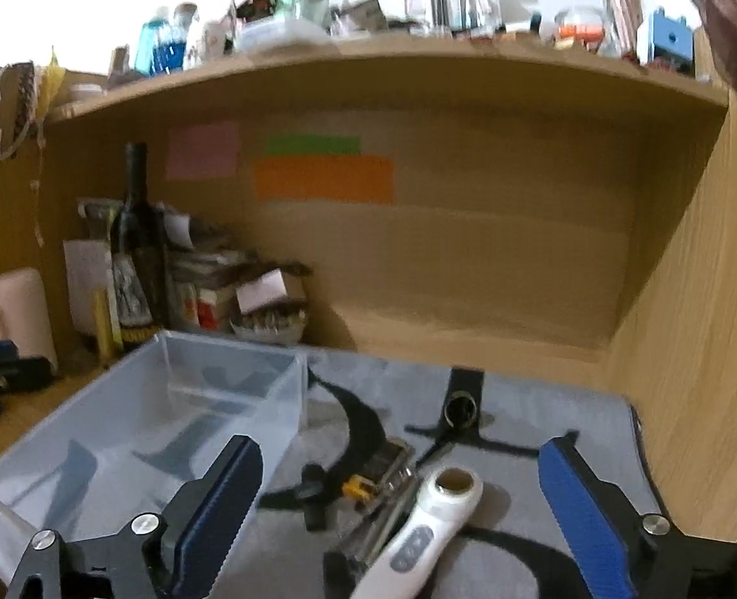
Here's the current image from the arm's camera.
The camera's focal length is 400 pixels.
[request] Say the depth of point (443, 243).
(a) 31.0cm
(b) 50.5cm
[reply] (b)
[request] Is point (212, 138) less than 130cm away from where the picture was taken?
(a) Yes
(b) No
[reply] (a)
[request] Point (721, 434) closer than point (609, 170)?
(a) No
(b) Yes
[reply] (b)
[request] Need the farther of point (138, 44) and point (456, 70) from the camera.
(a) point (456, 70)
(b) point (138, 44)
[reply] (b)
